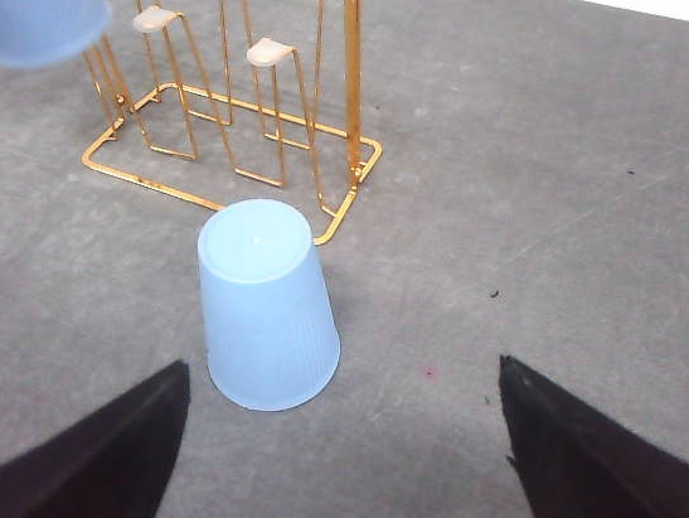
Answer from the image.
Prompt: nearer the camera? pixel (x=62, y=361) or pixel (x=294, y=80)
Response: Pixel (x=62, y=361), by the look of it.

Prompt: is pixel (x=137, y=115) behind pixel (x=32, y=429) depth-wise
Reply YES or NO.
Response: YES

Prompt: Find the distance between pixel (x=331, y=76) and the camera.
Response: Around 0.559 m.

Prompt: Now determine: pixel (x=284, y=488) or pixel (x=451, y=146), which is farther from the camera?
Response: The more distant is pixel (x=451, y=146).

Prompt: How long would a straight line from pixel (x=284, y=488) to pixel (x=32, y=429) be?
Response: Just about 0.151 m.

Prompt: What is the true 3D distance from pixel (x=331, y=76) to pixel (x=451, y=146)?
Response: Just about 0.151 m.

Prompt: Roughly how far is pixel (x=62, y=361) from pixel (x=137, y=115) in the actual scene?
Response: Around 0.221 m, point to point.

